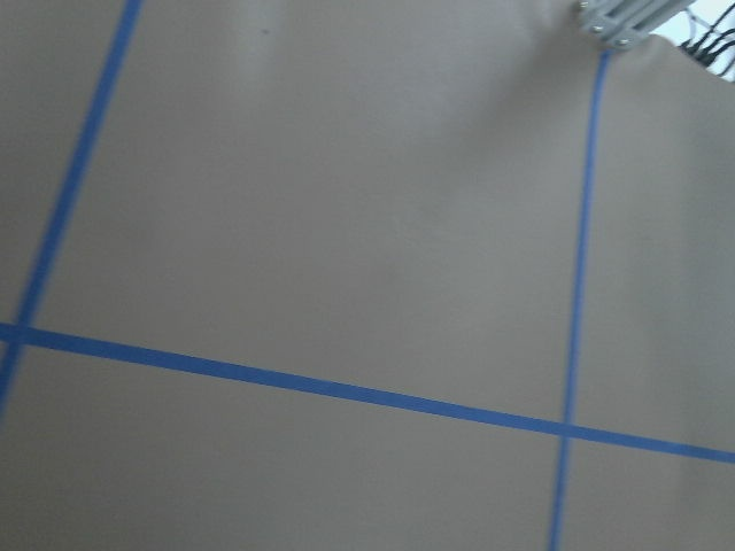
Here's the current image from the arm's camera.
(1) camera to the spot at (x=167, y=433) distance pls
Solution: It's roughly 33.0 cm from the lens.
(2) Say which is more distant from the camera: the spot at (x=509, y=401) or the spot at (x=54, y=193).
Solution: The spot at (x=509, y=401) is the more distant one.
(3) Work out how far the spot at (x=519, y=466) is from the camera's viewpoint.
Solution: The camera is 41.6 cm from the spot at (x=519, y=466).
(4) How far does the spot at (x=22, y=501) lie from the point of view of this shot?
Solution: 29.7 cm from the camera.
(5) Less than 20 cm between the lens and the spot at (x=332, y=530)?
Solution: No
